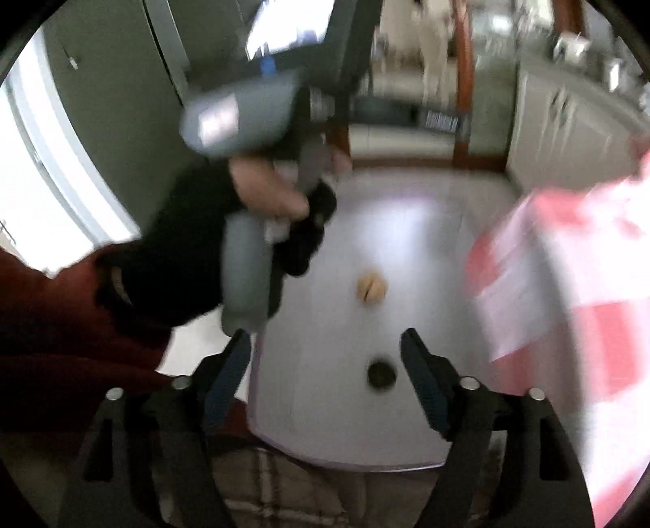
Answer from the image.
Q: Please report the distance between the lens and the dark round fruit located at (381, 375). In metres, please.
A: Depth: 0.301 m.
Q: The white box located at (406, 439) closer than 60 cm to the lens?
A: Yep.
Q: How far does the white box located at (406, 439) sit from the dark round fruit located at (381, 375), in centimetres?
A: ~9.4 cm
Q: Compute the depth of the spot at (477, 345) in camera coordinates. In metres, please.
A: I'd estimate 0.287 m.
